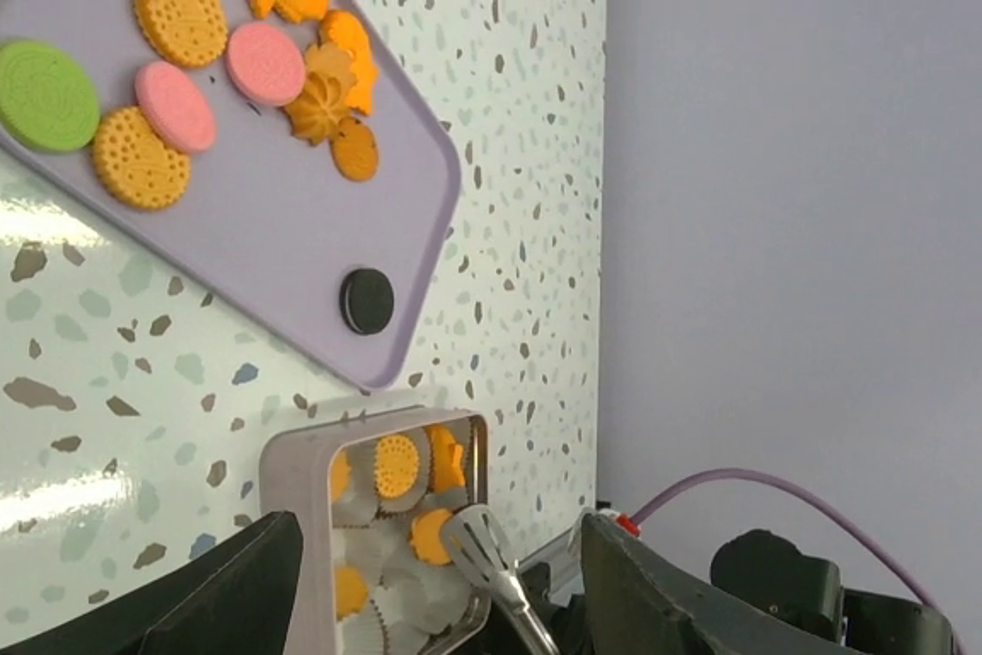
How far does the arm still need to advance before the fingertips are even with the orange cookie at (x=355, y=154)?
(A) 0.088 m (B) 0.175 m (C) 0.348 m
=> C
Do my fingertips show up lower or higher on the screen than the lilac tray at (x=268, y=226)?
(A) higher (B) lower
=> B
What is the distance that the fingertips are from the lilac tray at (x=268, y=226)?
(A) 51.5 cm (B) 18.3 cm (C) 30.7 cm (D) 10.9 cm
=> C
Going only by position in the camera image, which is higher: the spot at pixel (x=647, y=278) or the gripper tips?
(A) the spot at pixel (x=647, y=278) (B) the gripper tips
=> A
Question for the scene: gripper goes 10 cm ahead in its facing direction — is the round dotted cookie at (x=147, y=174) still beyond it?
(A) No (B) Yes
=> B
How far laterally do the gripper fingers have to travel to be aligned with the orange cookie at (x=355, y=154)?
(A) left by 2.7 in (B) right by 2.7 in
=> A
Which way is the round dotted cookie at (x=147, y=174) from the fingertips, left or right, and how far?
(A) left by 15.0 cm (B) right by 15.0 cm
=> A
